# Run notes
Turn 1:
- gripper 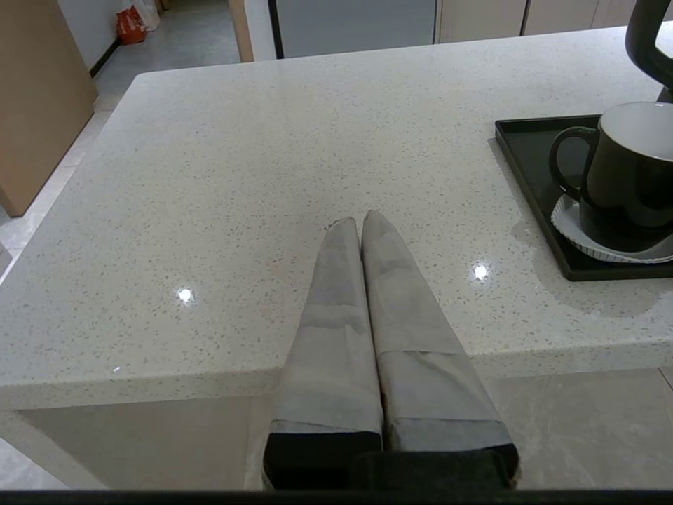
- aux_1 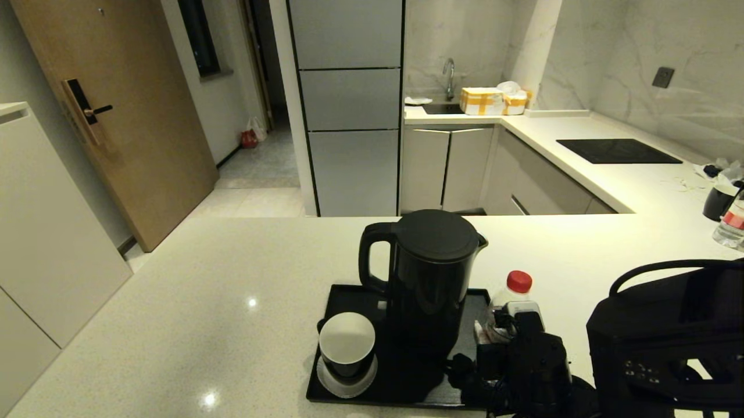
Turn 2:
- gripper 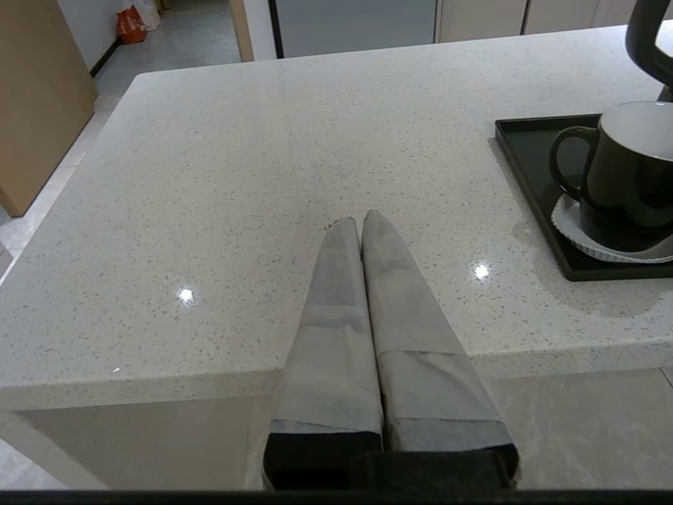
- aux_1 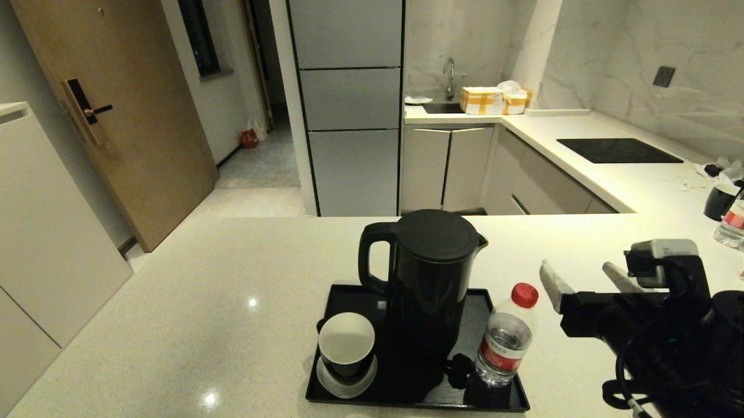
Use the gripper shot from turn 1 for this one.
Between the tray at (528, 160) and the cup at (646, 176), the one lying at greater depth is the tray.
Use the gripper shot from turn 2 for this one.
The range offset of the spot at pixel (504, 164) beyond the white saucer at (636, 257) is 0.129 metres.
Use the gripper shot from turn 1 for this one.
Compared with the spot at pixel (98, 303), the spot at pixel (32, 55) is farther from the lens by 1.840 metres.
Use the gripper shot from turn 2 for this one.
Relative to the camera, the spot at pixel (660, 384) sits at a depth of 1.131 metres.
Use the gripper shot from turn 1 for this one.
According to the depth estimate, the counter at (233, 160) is 0.571 metres from the camera.
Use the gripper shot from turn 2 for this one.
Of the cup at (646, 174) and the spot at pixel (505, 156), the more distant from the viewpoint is the spot at pixel (505, 156).
